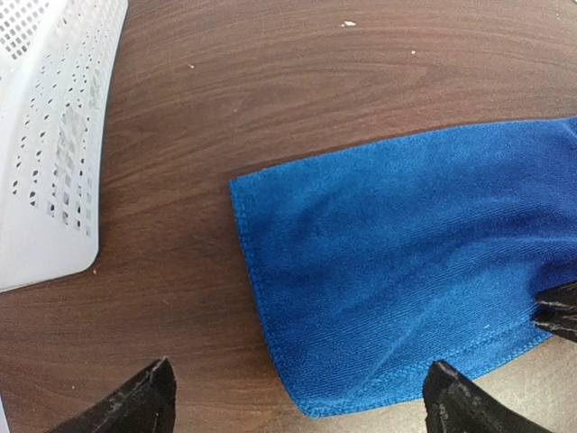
Will the fingertips go beyond the white perforated plastic basket at (59, 44) if the gripper is pushed forward 0.1 metres?
yes

left or right: the white perforated plastic basket at (59, 44) position relative to gripper in the image?
left

To get the white perforated plastic basket at (59, 44) onto the blue towel at (399, 254), is the required image direction down or up?
down

The white perforated plastic basket at (59, 44) is fixed in place; which horizontal direction should the blue towel at (399, 254) be shifted to reach it?
left

Can you tell me whether moving the gripper 0.1 metres forward would bring its fingertips beyond the blue towel at (399, 254)?
yes

